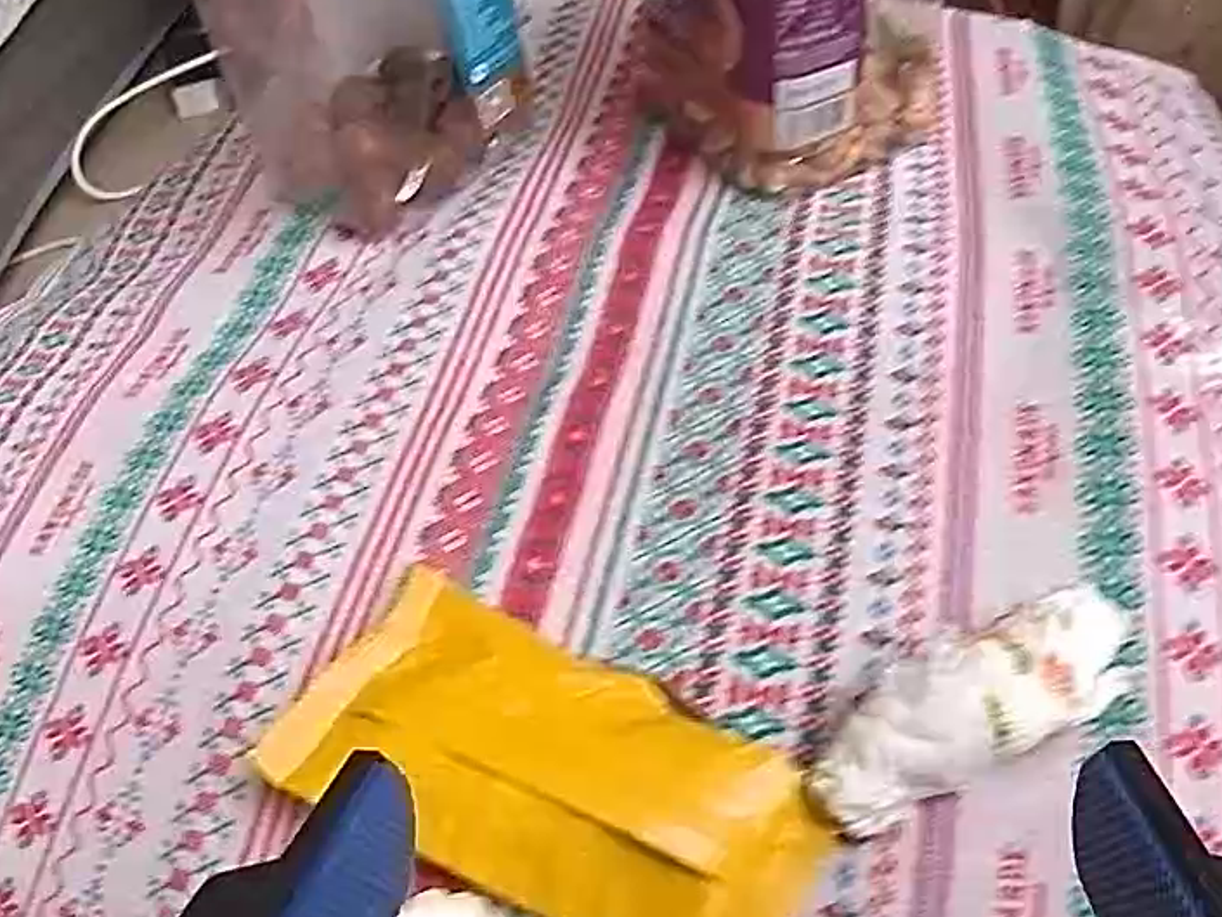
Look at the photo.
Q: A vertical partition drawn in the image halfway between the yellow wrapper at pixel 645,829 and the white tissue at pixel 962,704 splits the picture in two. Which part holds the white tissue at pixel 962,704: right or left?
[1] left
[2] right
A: 2
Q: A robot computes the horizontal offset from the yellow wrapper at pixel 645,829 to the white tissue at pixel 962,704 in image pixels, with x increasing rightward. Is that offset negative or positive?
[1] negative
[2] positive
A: 2
